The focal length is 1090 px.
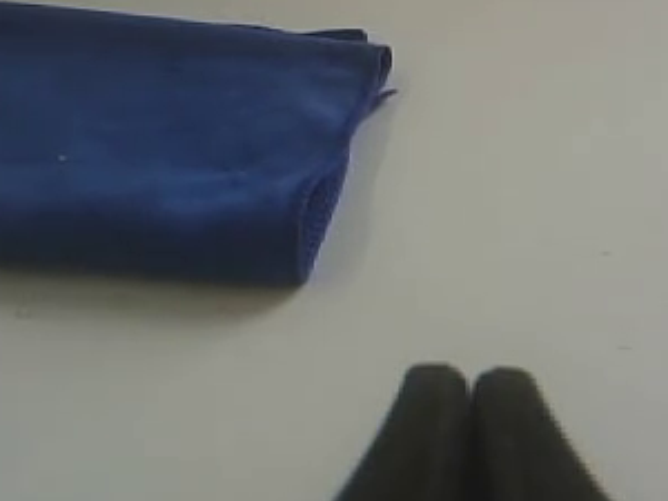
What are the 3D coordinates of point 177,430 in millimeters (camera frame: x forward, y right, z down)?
(341, -46, 53)

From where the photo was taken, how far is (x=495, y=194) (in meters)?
0.423

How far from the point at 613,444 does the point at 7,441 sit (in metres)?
0.178

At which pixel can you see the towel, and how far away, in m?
(56, 132), 0.449 m

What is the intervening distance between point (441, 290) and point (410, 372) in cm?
4.6

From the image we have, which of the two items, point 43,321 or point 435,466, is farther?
point 43,321

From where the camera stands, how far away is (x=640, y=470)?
12.41 inches

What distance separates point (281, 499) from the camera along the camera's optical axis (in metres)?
0.318

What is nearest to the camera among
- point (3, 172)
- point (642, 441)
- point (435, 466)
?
point (435, 466)

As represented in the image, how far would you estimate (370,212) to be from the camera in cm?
41.9

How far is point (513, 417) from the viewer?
0.104 m

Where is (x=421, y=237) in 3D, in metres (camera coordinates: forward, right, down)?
(0.405, 0.032, -0.005)

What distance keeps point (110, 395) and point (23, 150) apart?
5.07 inches

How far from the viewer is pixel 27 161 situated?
1.412 ft

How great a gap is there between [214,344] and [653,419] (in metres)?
0.142

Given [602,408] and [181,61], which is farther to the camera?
[181,61]

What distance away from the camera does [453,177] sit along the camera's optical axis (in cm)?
43.4

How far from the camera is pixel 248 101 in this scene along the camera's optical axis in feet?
1.507
